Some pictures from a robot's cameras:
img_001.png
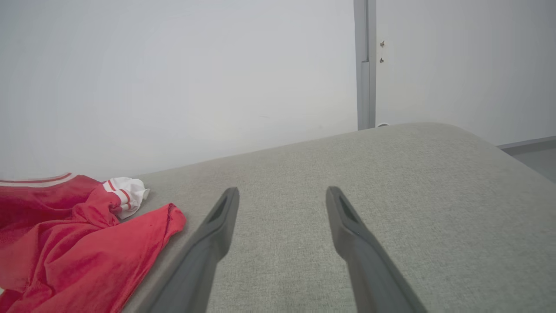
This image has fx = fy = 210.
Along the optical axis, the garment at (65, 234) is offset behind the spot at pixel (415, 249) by 4 cm.
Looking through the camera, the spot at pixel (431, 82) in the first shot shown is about 58 cm away.
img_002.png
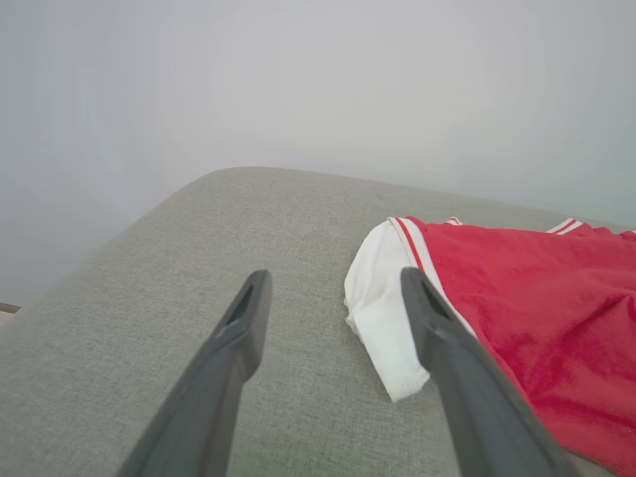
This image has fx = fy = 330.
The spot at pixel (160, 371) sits 22 cm from the camera.
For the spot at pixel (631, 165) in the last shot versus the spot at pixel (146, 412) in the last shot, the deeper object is the spot at pixel (631, 165) in the last shot.
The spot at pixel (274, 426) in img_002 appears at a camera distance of 19 cm.
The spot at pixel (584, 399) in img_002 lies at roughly 17 cm from the camera.
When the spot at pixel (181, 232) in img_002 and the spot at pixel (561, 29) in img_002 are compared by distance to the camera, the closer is the spot at pixel (181, 232) in img_002.
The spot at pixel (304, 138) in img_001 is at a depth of 62 cm.
